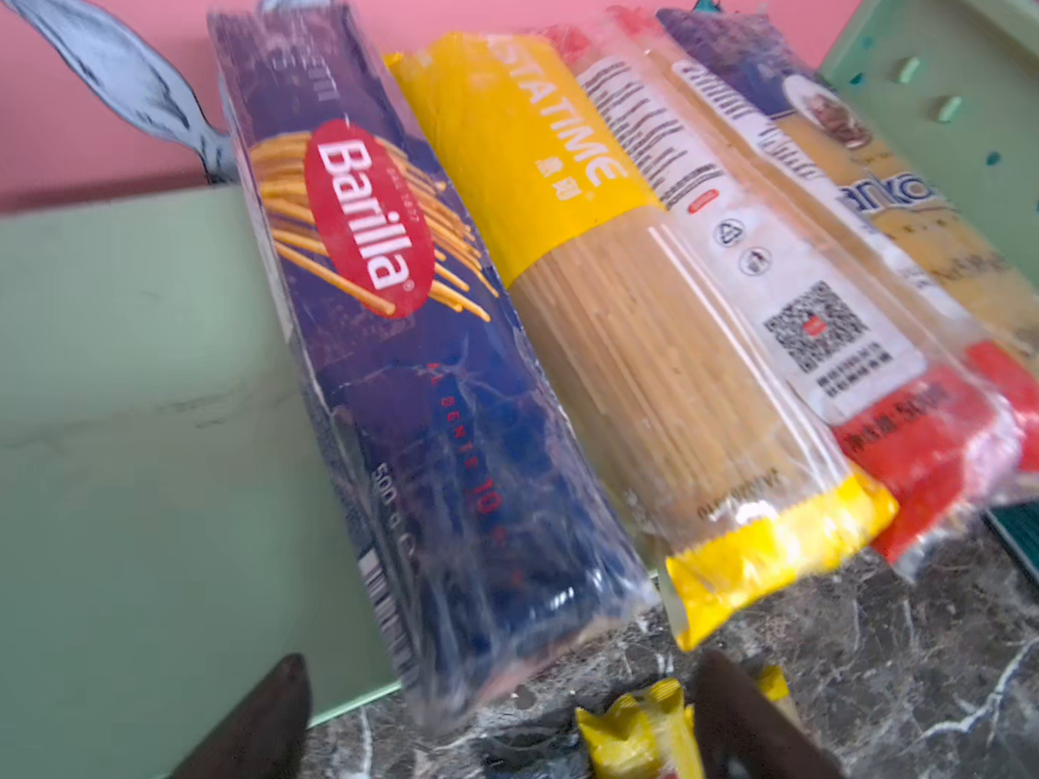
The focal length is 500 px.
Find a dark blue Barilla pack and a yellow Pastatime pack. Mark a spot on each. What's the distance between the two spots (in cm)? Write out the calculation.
Dark blue Barilla pack: at (417, 395), depth: about 13.2 cm
Yellow Pastatime pack: at (570, 196), depth: about 18.7 cm
Gap across the image: about 8.5 cm
Depth gap = 18.7 - 13.2 = 5.5 cm
Straight-line distance = sqrt(gap across the image^2 + depth gap^2) = sqrt(8.5^2 + 5.5^2) = 10.1 cm
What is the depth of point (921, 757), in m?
0.40
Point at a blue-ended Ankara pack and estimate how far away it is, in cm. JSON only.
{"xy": [916, 219], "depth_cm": 21.4}
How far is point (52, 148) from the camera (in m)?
0.31
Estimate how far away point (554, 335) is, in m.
0.17
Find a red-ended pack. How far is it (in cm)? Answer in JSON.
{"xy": [802, 312], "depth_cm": 17.6}
